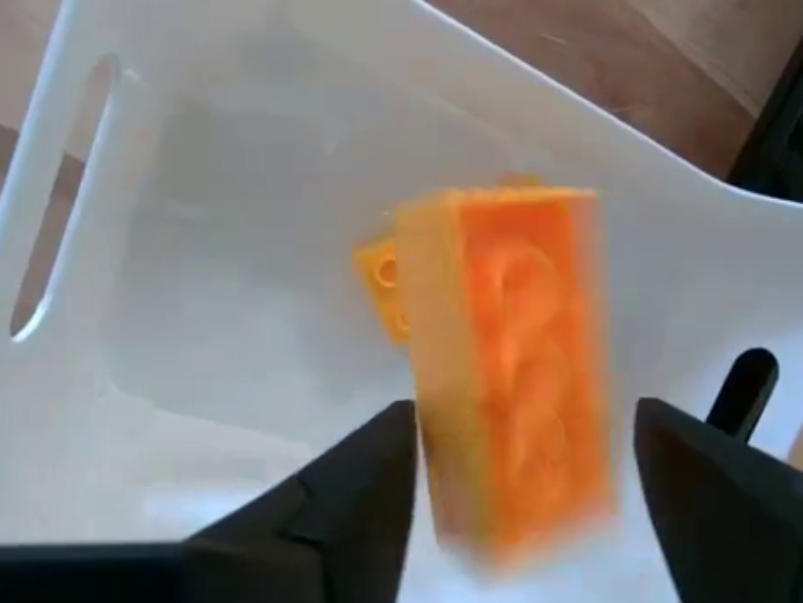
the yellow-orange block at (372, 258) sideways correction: Left by 4.5cm.
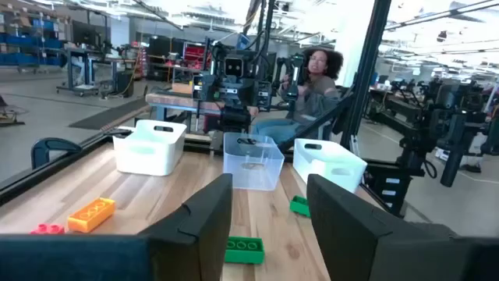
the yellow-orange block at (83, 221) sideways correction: Left by 25.5cm.
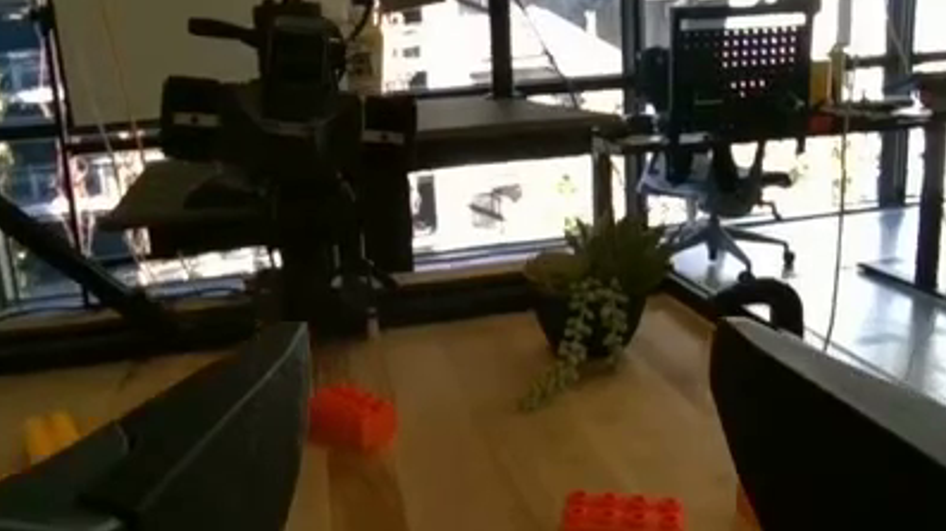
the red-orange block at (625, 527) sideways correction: Right by 8.2cm.
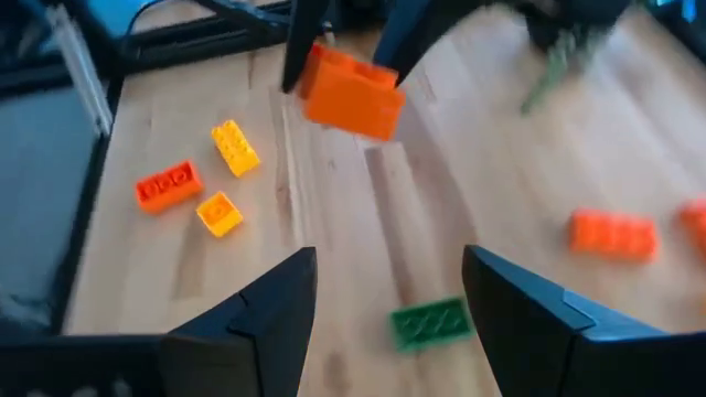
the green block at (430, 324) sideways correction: Right by 4.7cm.
